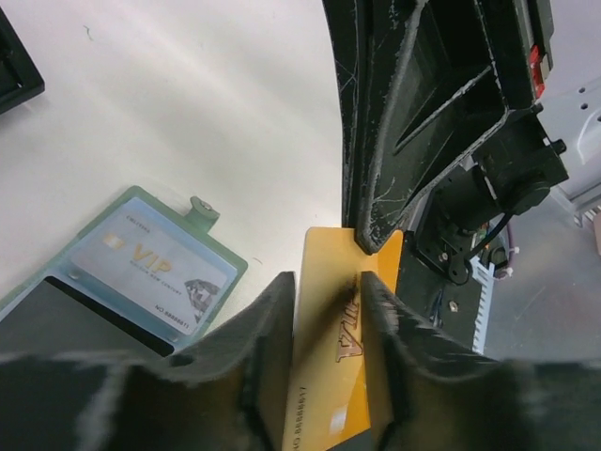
Need depth of the spot at pixel (483, 277) from the camera. Roughly is fine.
=> Approx. 0.46 meters.
Need depth of the spot at pixel (308, 276) from the camera. Roughly is fine.
=> Approx. 0.13 meters.
Need depth of the spot at pixel (595, 82) from the camera. Roughly is fine.
=> Approx. 0.35 meters.
Need depth of the spot at pixel (496, 147) from the camera. Roughly is fine.
=> Approx. 0.39 meters.
